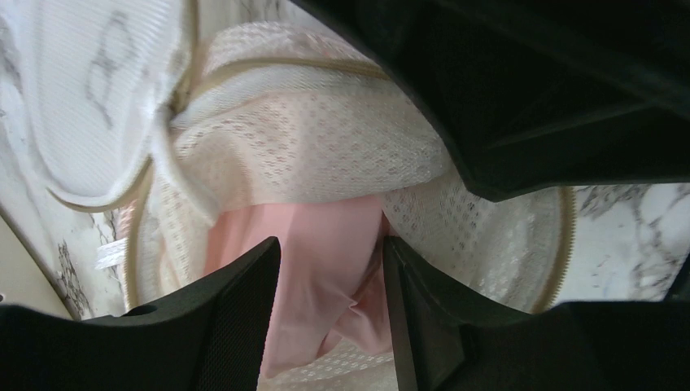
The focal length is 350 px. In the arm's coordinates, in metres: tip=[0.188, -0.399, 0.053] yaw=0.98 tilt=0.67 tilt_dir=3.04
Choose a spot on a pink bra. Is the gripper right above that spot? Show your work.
Pink bra: pixel (317, 277)
Spot straight below the gripper: (331, 243)
Gap right in the image ~ -0.003 m
Gap up in the image ~ -0.012 m
Image right, in the arm's axes = (cos(yaw), sin(yaw)) = (cos(0.98), sin(0.98)) = (0.557, 0.830)
Image up, in the arm's axes = (-sin(yaw), cos(yaw)) = (-0.830, 0.557)
Move = gap right * image right + gap up * image up = -0.003 * (0.557, 0.830) + (-0.012) * (-0.830, 0.557) = (0.008, -0.009) m
Target = tip + move = (0.188, -0.399) + (0.008, -0.009) = (0.196, -0.408) m
Length of the move = sqrt(0.008**2 + (-0.009)**2) = 0.012 m
Lined up (within 0.02 m)? 0.012 < 0.02, so yes
